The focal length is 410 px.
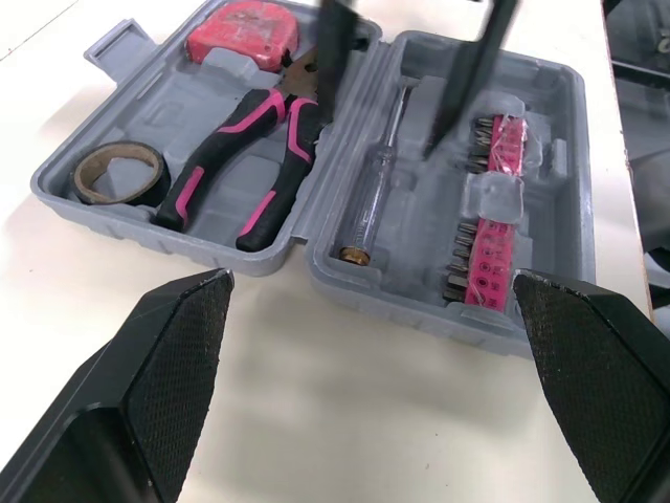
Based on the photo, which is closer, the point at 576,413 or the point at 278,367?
the point at 576,413

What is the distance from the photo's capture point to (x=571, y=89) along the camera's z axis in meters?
0.249

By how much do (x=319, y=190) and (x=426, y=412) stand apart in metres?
0.105

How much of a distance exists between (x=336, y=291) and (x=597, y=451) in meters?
0.104

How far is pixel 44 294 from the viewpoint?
0.167 meters

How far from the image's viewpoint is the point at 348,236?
0.185 meters

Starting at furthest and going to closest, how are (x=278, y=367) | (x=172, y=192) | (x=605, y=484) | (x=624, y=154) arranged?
(x=624, y=154) → (x=172, y=192) → (x=278, y=367) → (x=605, y=484)

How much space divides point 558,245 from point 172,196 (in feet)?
0.587

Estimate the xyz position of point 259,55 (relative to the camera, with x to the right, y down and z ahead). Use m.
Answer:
(-0.047, -0.119, 0.245)

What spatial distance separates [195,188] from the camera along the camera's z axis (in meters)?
0.187

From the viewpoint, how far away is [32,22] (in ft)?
0.916

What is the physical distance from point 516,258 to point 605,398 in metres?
0.127

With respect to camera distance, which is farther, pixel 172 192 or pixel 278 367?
pixel 172 192

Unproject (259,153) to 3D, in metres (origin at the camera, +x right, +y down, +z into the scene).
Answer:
(-0.040, -0.051, 0.212)

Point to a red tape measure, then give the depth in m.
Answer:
(246,31), 0.252 m

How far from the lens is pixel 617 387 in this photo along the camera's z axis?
0.217 feet

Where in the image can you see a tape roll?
[118,173]

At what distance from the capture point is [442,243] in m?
0.192

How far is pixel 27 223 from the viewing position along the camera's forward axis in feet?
0.609
